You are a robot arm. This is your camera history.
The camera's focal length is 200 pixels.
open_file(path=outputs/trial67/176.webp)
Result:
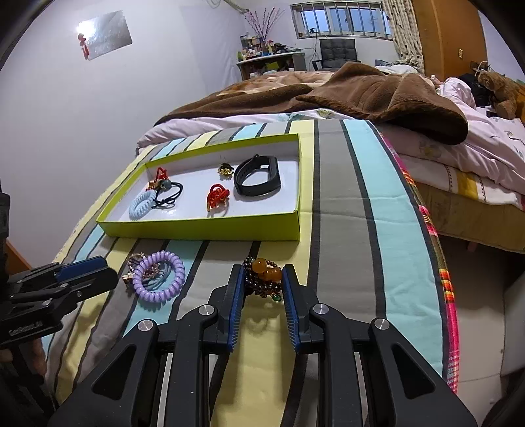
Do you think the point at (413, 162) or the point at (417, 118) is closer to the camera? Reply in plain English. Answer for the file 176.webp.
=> I'd say the point at (417, 118).
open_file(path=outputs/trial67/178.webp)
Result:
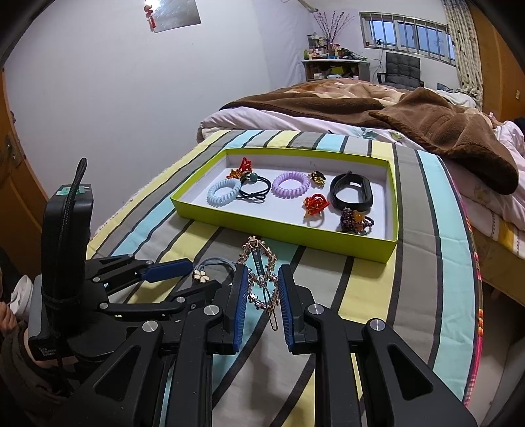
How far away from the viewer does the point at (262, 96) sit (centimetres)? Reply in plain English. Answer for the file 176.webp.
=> The camera is 66.8 cm from the point at (262, 96).
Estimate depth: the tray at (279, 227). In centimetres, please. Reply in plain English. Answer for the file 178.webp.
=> Depth: 19.8 cm.
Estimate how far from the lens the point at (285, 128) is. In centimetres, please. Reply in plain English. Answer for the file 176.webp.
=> I'd say 34.9 cm.
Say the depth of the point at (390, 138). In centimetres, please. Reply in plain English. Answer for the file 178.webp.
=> It's roughly 42.9 cm from the lens.
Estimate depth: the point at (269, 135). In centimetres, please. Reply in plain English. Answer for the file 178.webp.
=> Its depth is about 43.4 cm.
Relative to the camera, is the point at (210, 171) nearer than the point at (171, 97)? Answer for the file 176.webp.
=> yes
